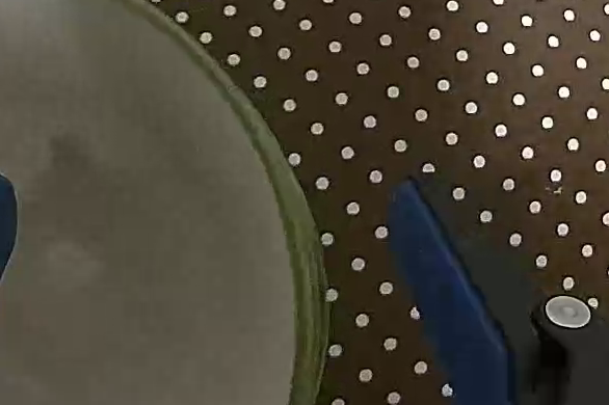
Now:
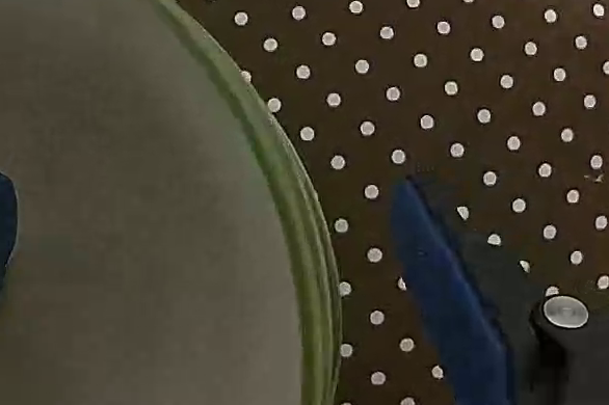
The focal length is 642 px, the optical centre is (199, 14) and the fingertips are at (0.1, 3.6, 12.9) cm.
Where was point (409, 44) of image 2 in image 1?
[383, 78]
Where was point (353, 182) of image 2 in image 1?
[337, 200]
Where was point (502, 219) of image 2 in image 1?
[473, 229]
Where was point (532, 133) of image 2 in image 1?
[496, 152]
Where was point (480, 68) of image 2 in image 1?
[447, 96]
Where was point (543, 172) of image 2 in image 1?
[507, 187]
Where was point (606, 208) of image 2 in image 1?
[566, 216]
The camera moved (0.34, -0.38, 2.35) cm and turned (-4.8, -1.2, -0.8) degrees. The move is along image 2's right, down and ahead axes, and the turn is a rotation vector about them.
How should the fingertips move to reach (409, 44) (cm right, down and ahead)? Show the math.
Match in image 1: (383, 78)
Lens distortion: small
Without the rotation = (383, 78) rotated by (4.8, 1.2, 0.8) degrees = (396, 27)
Disparity in y = 27 - 44 = -17 px
Pixels from centre = 27 - 14 = 13 px
Depth = (focal length * move down - pixels from centre * move ahead) / disparity = (642 * (-0.38) - 13 * 2.35) / (-17) = (-243.96 - 30.55) / (-17) = -274.51 / (-17) = 16.1 cm
Right of the camera ≈ 5.5 cm
Down from the camera ≈ 0.8 cm
From the fingertips = (right, down, depth) - fingertips = (5.5, 0.8, 16.1) - (0.1, 3.6, 12.9) = (5.4, -2.8, 3.2) cm
Between the fingers? no
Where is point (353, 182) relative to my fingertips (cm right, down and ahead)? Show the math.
Match in image 1: (337, 200)
Lens distortion: small
Without the rotation = (337, 200) rotated by (4.8, 1.2, 0.8) degrees = (346, 146)
Disparity in y = 146 - 182 = -36 px
Pixels from centre = 146 - 14 = 132 px
Depth = (focal length * move down - pixels from centre * move ahead) / disparity = (642 * (-0.38) - 132 * 2.35) / (-36) = (-243.96 - 310.2) / (-36) = -554.16 / (-36) = 15.4 cm
Right of the camera ≈ 3.9 cm
Down from the camera ≈ 4.2 cm
From the fingertips = (right, down, depth) - fingertips = (3.9, 4.2, 15.4) - (0.1, 3.6, 12.9) = (3.8, 0.6, 2.5) cm
Between the fingers? no
